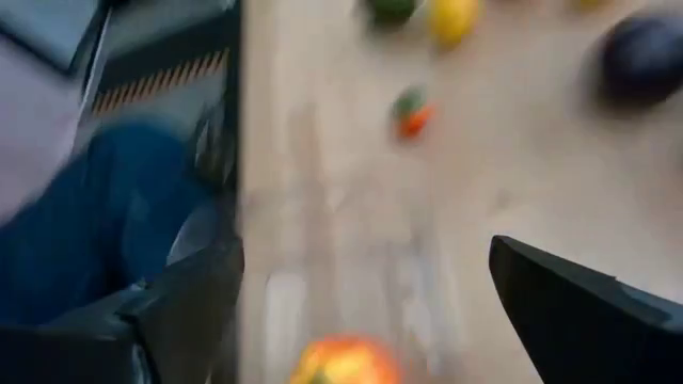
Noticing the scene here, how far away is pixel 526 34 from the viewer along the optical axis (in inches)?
13.76

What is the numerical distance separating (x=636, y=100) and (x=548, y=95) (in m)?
0.069

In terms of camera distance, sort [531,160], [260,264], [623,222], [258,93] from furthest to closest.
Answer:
[258,93], [260,264], [531,160], [623,222]

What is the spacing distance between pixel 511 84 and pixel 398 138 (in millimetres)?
118

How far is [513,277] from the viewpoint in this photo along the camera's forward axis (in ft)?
0.338

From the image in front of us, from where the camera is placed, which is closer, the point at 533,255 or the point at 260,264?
the point at 533,255

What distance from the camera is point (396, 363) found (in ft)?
0.868

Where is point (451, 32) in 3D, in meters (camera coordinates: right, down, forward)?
(0.111, -0.161, 0.348)

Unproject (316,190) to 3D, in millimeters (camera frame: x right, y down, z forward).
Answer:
(-26, -2, 357)

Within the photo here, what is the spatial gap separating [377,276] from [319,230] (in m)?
0.073

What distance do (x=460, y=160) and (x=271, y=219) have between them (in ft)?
0.638

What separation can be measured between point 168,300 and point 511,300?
92mm

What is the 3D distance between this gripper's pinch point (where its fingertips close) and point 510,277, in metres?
0.041

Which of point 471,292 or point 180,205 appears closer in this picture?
point 471,292

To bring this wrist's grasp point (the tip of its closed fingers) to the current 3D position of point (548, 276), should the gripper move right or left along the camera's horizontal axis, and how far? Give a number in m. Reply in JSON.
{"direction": "right", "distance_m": 0.042}

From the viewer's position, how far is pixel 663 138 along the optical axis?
0.876ft

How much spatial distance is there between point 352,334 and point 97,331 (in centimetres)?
25.5

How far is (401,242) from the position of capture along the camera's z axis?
11.94 inches

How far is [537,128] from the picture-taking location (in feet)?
1.001

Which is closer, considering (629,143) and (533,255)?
(533,255)

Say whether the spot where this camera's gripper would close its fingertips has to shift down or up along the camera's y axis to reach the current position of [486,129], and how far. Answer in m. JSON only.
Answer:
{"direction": "up", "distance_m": 0.077}

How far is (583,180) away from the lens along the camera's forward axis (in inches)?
10.78

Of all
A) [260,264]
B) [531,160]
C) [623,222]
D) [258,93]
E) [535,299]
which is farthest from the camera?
[258,93]

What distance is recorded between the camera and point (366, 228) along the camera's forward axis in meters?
0.320

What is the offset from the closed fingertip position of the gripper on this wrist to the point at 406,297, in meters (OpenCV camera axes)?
(0.042, 0.066, 0.174)

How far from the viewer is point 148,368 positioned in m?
0.062

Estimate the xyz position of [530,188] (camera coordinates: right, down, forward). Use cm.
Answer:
(15.6, -0.4, 28.5)
